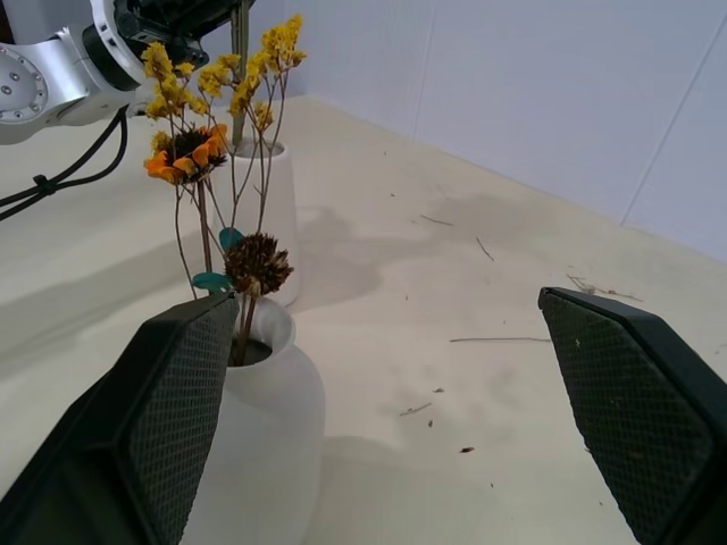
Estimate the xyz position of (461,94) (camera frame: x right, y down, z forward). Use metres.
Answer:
(0.176, -0.298, 0.750)

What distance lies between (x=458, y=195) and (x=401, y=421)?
1.404 feet

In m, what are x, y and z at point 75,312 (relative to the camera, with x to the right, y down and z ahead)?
(-0.242, 0.035, 0.382)

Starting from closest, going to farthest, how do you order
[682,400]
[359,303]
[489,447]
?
1. [682,400]
2. [489,447]
3. [359,303]

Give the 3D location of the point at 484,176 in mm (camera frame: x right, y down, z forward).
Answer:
(210, -157, 738)

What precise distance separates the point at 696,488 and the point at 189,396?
75mm

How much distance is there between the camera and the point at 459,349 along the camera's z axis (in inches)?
15.02

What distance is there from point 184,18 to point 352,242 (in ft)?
0.897

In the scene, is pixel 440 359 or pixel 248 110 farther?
pixel 440 359

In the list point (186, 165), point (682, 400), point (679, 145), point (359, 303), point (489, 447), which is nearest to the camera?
point (682, 400)

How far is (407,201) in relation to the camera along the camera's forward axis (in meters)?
0.619

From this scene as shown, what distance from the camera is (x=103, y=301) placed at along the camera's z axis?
397 millimetres

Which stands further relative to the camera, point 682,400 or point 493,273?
point 493,273

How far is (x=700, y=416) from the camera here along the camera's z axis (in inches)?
2.29

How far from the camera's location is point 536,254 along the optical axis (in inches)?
21.07

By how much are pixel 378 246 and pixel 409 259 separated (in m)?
0.038

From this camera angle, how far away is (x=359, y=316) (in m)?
0.406

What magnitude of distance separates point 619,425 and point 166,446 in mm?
72

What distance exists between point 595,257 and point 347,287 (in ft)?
1.078

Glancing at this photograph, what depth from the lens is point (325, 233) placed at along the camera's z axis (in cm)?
51.7

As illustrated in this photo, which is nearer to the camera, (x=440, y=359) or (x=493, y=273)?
(x=440, y=359)

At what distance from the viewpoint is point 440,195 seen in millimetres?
653

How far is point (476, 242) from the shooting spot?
545 mm
